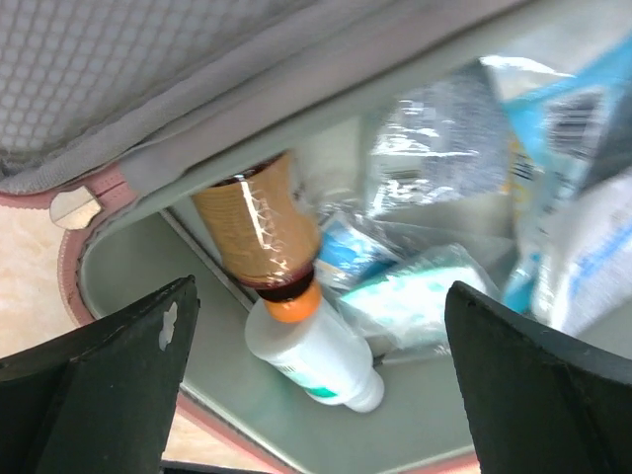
lens-to-point at <243, 452> distance ... 20 cm.
sensor-to-point at <168, 43> distance ... 9 cm.
the point at <115, 216> camera depth ... 11 cm.
